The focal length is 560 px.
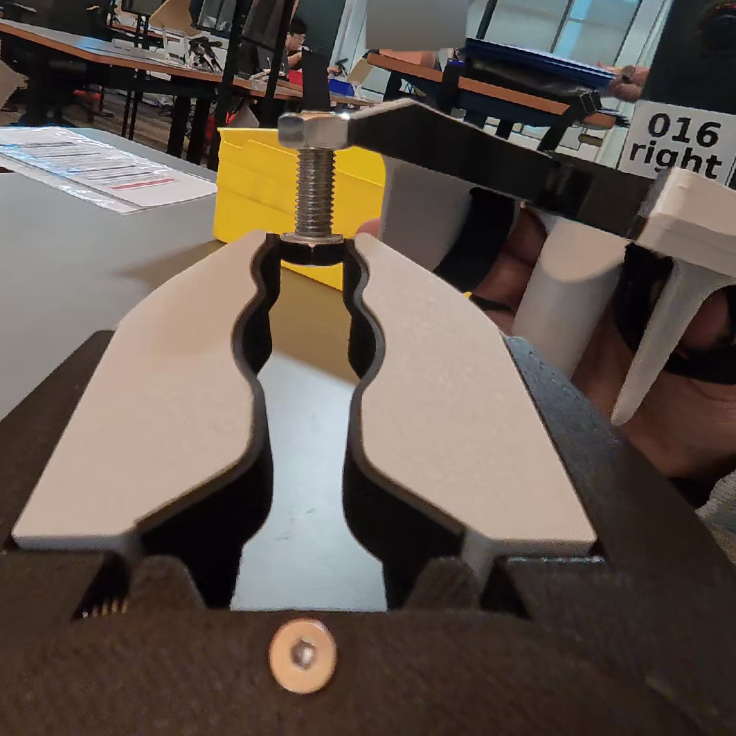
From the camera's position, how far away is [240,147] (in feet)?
1.580

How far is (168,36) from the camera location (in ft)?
8.969

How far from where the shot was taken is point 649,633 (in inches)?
2.51

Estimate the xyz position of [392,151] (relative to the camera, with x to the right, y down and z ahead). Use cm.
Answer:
(0.6, -5.9, 14.1)

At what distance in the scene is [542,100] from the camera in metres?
1.504

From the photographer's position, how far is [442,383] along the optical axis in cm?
8.7

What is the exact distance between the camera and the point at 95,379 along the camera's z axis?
82mm

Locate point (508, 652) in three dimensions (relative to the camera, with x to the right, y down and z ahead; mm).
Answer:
(12, 24, 57)

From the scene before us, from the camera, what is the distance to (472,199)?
183 mm

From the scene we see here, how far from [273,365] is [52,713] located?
306 mm

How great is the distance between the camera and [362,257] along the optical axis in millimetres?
112

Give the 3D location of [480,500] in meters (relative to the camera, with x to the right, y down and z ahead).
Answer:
(0.013, 0.014, 0.073)

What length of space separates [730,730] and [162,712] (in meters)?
0.049

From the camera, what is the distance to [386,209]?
0.543 feet
